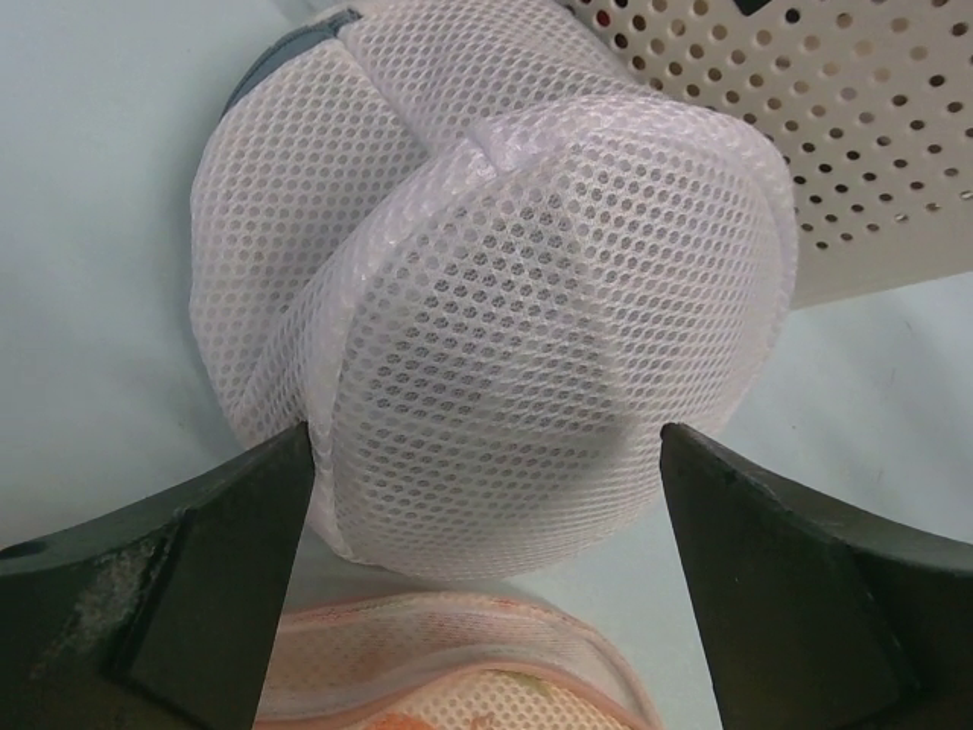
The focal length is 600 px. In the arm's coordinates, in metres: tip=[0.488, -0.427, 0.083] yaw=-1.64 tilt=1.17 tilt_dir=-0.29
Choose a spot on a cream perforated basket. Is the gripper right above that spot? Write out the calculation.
Cream perforated basket: at (856, 84)
Going straight down, the gripper lands at: (484, 440)
Gap right in the image: about 0.105 m
Gap up in the image: about 0.109 m
Image right, in the arm's axes = (cos(yaw), sin(yaw)) = (cos(-1.64), sin(-1.64)) = (-0.069, -0.998)
Image up, in the arm's axes = (-sin(yaw), cos(yaw)) = (0.998, -0.069)
Move = gap right * image right + gap up * image up = 0.105 * (-0.069, -0.998) + 0.109 * (0.998, -0.069) = (0.102, -0.112) m
Target = tip + move = (0.488, -0.427) + (0.102, -0.112) = (0.590, -0.539) m
Distance to move = sqrt(0.102^2 + (-0.112)^2) = 0.151 m
Lined up (within 0.02 m)? 0.151 >= 0.02, so no
